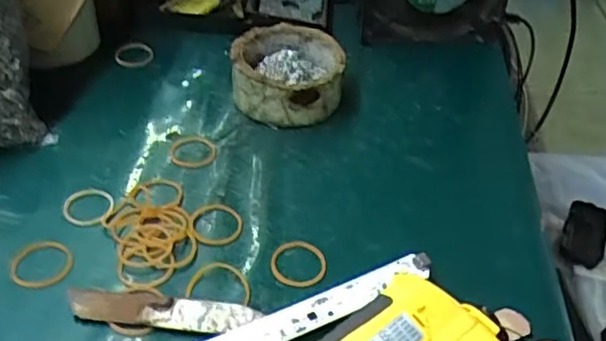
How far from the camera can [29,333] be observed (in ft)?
1.023

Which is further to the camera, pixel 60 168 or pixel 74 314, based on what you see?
pixel 60 168

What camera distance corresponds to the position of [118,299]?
1.071 ft

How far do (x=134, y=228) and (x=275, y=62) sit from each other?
17.0cm

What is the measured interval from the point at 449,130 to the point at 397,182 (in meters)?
0.069

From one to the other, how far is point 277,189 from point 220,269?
0.078 meters

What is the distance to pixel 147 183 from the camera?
399 millimetres

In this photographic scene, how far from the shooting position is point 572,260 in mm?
845

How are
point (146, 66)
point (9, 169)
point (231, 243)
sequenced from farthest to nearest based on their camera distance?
point (146, 66) > point (9, 169) > point (231, 243)

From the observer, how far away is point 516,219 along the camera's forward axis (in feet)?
1.243

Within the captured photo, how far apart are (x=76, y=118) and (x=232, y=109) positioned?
114 mm

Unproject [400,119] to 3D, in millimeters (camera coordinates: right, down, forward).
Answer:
(73, -38, 470)

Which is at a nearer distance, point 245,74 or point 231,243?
point 231,243

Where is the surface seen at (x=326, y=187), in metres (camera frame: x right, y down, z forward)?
(0.015, 0.011, 0.401)

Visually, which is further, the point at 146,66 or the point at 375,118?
the point at 146,66

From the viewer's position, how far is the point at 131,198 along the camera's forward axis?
390mm

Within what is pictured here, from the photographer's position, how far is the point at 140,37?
54.2 cm

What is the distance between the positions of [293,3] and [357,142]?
21.6cm

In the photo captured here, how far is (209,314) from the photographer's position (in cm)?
32.0

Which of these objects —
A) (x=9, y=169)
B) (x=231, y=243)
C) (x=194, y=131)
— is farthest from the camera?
(x=194, y=131)

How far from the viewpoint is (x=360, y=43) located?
1.847 feet

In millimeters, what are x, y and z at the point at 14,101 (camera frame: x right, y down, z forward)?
(-189, -45, 414)

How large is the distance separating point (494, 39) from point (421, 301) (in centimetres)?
37.1
